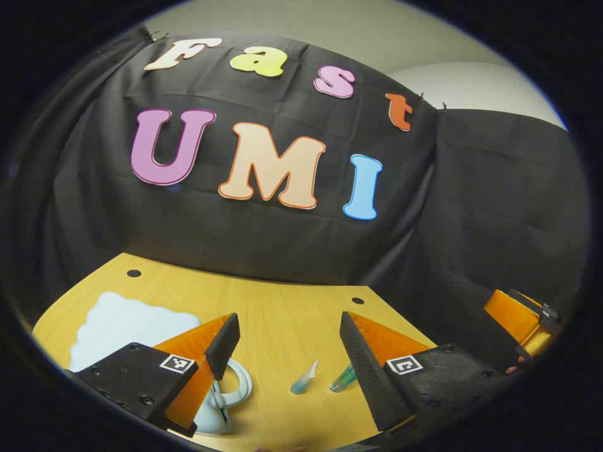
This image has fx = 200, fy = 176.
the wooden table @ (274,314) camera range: 51cm
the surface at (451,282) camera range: 65cm
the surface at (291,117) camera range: 58cm
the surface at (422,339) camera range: 45cm
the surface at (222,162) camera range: 56cm
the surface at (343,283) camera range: 81cm
